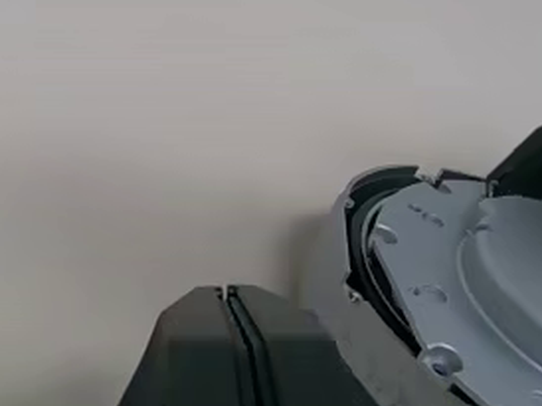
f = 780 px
Q1. I need to know if the surface at (x=402, y=325) is closer than 0.1 meters to the camera. Yes or no?
A1. No.

Q2. Distance from the surface at (x=34, y=383) to the surface at (x=402, y=325)?
A2. Roughly 0.070 meters.

Q3. What's the camera's distance to the surface at (x=473, y=357)?
A3. Roughly 0.147 meters.

Q4. What's the distance to the surface at (x=204, y=246) from the camera position?
A4. Roughly 0.180 meters.

Q5. Estimate depth: the surface at (x=446, y=201).
A5. Roughly 0.188 meters.

Q6. Which object lies further away from the lens, the surface at (x=325, y=343) or the surface at (x=34, y=383)?
A6. The surface at (x=34, y=383).

Q7. How far does the surface at (x=517, y=365) lie from the point of view of this shot?
A7. Roughly 0.150 meters.

